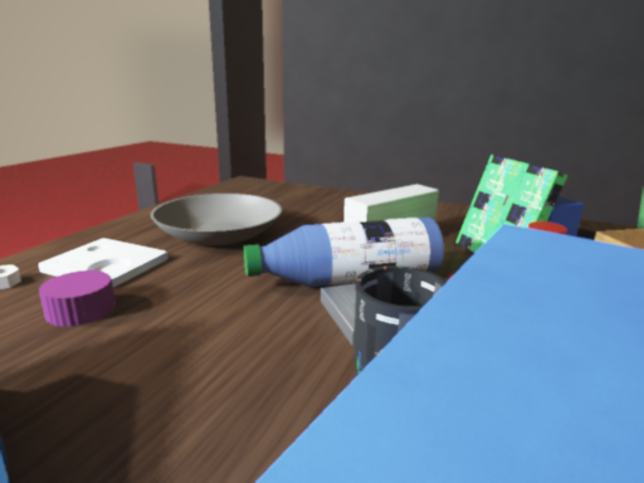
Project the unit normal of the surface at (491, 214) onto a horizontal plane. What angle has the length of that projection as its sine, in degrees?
~72 deg
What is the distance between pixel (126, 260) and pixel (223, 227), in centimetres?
~14.7 cm
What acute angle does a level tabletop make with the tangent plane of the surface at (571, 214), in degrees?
~90 deg
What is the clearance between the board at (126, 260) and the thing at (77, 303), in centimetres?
~1.3 cm
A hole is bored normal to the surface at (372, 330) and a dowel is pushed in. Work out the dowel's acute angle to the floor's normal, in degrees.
~89 deg
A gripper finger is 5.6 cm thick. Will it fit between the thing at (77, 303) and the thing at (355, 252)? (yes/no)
yes
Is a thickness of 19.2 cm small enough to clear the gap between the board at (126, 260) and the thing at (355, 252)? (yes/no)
no
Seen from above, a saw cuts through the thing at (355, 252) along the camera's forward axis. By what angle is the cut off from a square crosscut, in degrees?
~15 deg
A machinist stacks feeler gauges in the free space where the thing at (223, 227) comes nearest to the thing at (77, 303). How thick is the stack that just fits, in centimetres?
~10.5 cm
